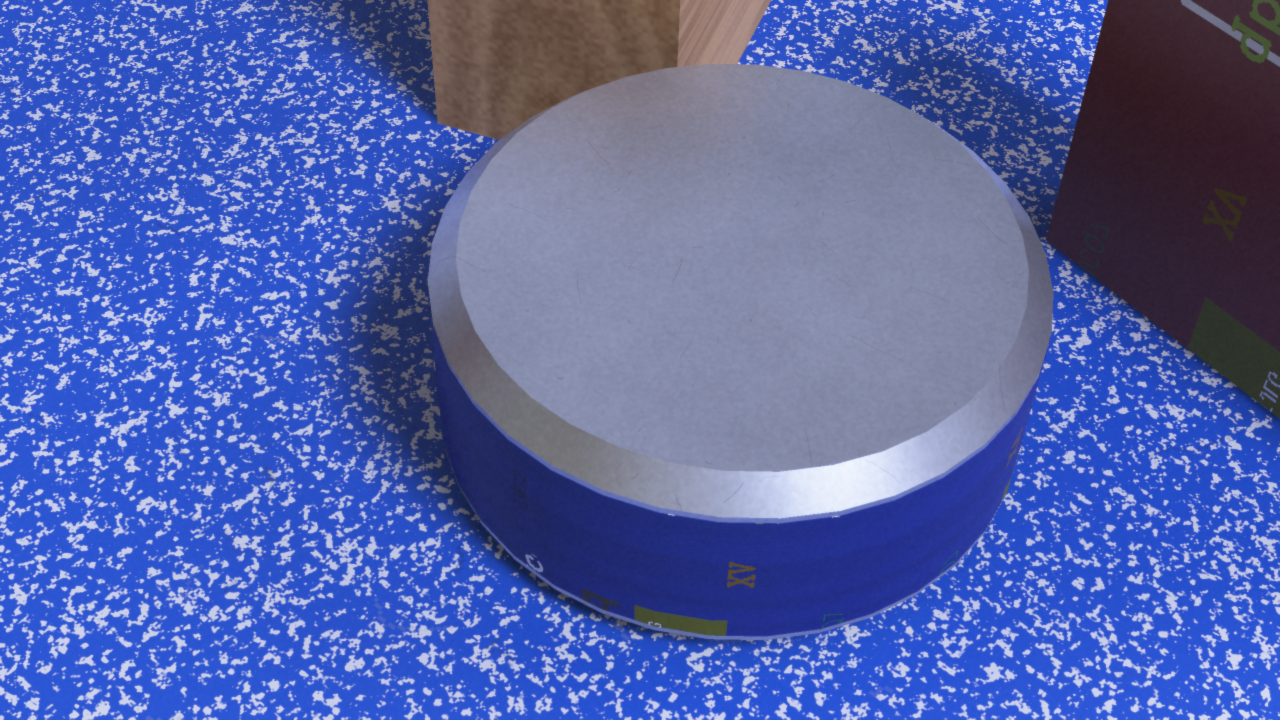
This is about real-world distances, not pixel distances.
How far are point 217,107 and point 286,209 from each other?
0.029 meters

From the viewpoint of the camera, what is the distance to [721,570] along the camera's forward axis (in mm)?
230

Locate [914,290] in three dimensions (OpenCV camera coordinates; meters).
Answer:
(0.036, -0.009, 0.242)

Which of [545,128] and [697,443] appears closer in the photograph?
[697,443]

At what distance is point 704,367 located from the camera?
0.233 m

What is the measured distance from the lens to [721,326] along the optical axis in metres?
0.237

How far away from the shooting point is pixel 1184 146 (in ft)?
0.863

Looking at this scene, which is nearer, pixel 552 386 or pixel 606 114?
pixel 552 386

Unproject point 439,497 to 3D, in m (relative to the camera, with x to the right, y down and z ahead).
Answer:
(-0.029, 0.020, 0.262)

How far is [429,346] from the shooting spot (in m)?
0.281

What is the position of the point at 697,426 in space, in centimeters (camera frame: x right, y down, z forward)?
(0.7, 0.8, 22.6)

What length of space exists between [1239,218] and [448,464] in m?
0.119

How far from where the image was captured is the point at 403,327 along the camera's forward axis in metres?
0.283

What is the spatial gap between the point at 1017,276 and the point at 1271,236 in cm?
4.1

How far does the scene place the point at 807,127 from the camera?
26.3cm

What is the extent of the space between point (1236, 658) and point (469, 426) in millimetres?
108

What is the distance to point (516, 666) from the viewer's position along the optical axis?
24.4cm

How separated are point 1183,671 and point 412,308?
0.126 meters

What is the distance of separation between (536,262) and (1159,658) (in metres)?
0.099

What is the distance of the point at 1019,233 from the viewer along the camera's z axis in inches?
9.83

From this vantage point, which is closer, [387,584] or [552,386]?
[552,386]
